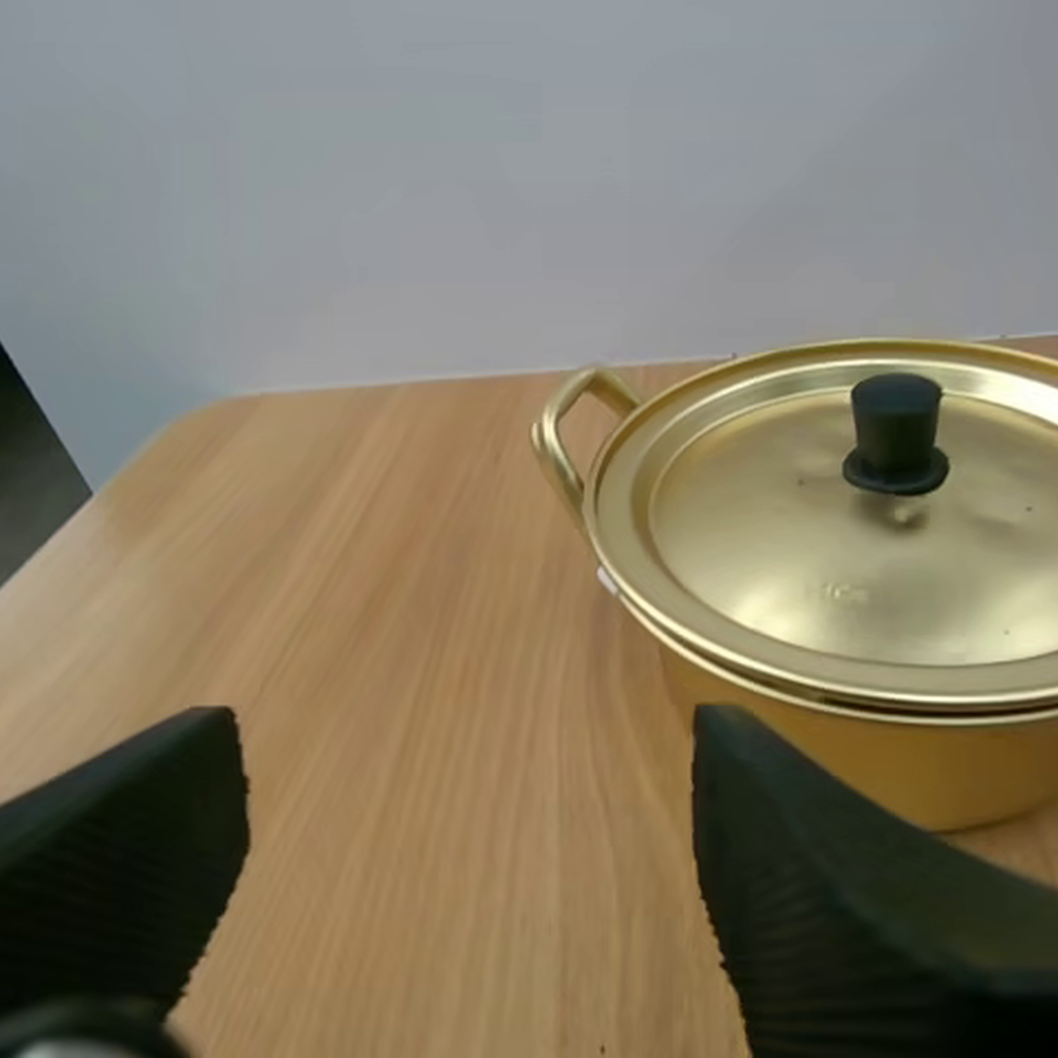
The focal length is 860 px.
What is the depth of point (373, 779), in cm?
27.0
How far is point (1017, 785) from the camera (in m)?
0.212
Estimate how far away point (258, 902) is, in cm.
23.9
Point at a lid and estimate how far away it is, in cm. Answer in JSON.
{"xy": [995, 530], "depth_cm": 21.3}
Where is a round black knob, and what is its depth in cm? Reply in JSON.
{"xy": [898, 461], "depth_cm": 22.4}
